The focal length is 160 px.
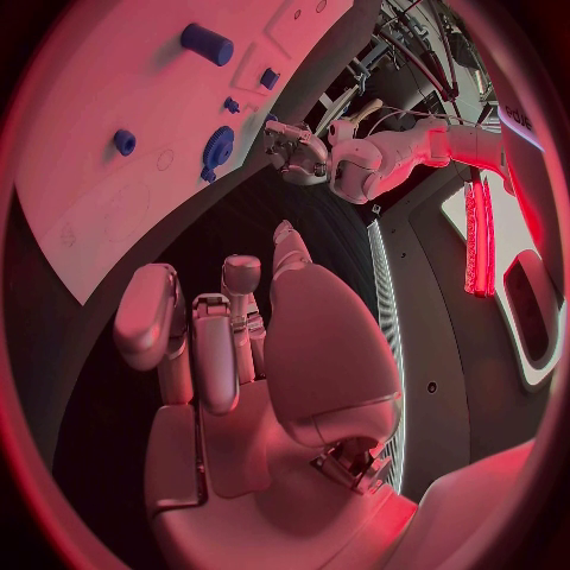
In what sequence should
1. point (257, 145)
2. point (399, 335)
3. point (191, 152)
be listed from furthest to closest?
point (399, 335) > point (257, 145) > point (191, 152)

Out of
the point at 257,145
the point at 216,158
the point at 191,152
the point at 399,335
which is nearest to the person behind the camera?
the point at 191,152

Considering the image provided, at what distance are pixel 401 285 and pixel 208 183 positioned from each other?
2.136 m

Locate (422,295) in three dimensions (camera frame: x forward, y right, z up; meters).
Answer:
(1.364, 1.575, -0.088)

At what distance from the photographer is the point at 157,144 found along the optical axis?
0.352 feet

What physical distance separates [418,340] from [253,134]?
1.835 metres

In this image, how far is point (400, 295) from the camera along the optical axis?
1.598m

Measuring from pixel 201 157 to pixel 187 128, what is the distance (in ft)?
0.228

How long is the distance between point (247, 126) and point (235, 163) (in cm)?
9.4

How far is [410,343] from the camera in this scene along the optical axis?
4.124ft

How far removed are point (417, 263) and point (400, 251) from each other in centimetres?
33.4

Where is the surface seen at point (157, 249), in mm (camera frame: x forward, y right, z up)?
(258, -243, 56)

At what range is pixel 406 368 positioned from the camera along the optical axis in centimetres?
117.4

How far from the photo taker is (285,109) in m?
0.332

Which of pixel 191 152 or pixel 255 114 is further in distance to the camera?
pixel 255 114

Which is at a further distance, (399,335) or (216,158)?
(399,335)

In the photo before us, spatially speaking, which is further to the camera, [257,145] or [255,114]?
[257,145]

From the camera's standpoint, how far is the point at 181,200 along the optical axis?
22.2 cm

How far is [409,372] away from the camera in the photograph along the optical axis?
1.137 meters

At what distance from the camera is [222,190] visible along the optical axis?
1.313 ft

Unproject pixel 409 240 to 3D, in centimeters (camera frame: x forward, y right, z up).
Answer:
(181.9, 183.9, 51.3)

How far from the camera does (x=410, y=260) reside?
1681 millimetres

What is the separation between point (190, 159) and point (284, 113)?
327mm
